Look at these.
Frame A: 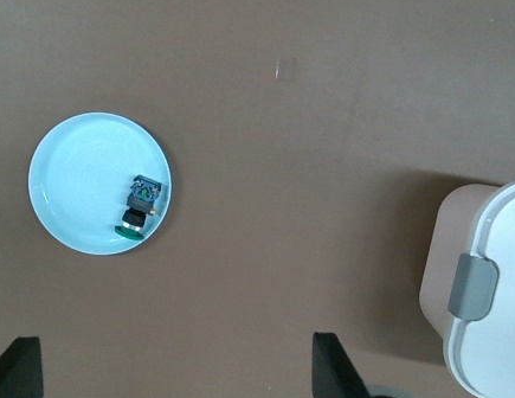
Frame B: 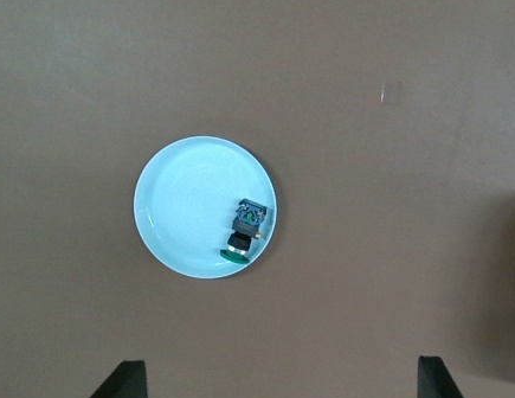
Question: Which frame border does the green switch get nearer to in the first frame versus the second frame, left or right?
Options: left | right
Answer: left

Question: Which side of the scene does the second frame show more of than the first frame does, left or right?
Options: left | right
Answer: left

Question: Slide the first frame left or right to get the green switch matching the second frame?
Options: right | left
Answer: right

